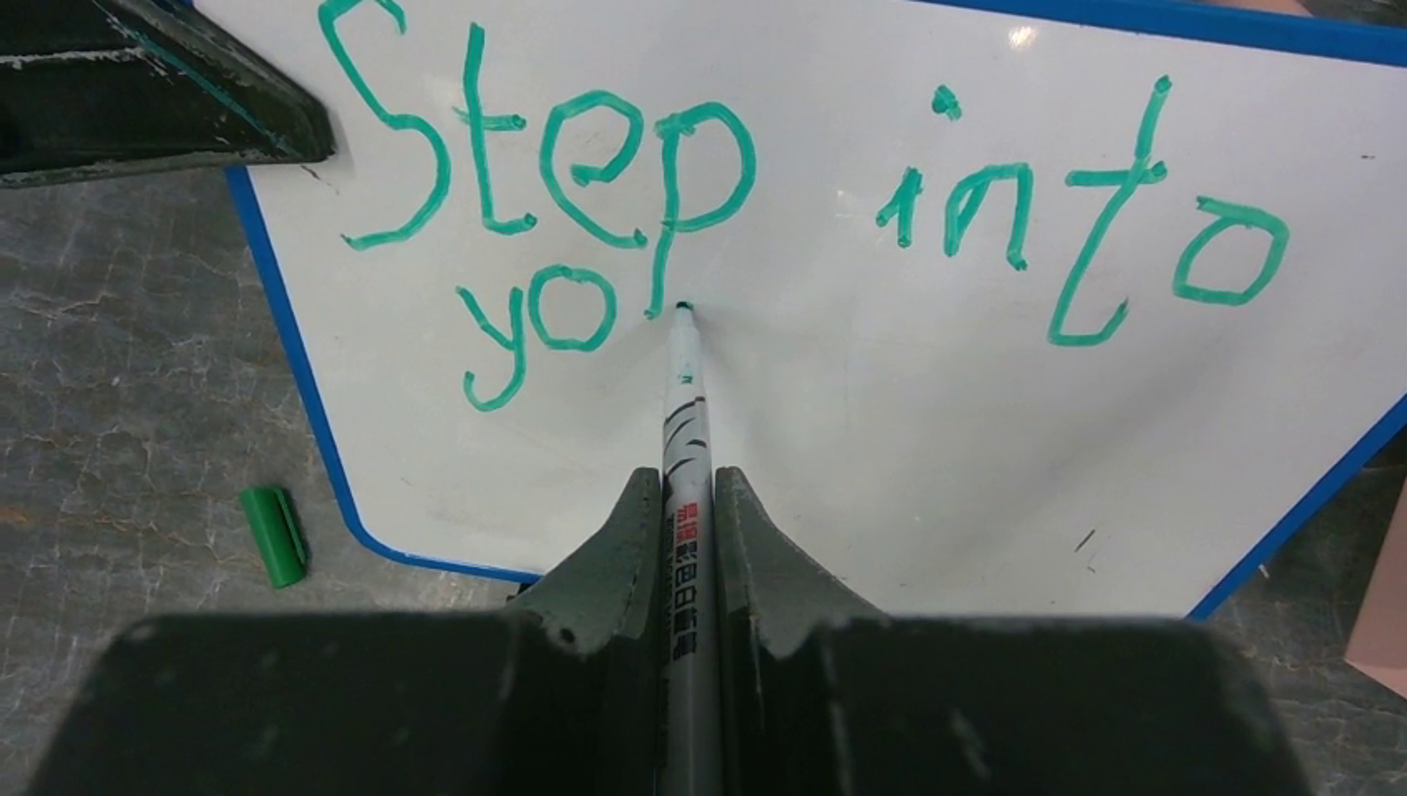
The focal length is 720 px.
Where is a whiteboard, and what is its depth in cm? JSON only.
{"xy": [1052, 380], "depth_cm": 18.1}
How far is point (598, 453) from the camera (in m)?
0.216
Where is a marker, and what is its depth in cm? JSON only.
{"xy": [686, 460], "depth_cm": 14.0}
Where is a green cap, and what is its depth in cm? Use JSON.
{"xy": [266, 498], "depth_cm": 28.5}
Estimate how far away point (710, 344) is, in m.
0.186
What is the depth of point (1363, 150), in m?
0.137
